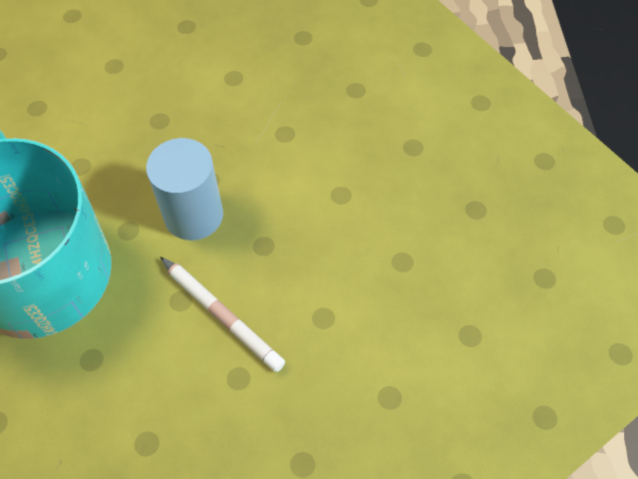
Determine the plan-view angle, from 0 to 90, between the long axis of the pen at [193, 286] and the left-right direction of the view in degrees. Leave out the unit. 43
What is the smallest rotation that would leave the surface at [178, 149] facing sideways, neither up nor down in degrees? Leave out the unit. 90
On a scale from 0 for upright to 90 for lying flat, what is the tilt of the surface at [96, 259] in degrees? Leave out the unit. 2
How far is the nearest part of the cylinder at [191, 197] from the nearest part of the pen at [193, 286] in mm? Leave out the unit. 17
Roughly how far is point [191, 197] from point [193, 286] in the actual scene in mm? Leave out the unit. 53
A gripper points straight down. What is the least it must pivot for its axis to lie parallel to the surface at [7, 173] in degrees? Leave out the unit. 1
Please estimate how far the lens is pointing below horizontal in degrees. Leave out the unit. 61
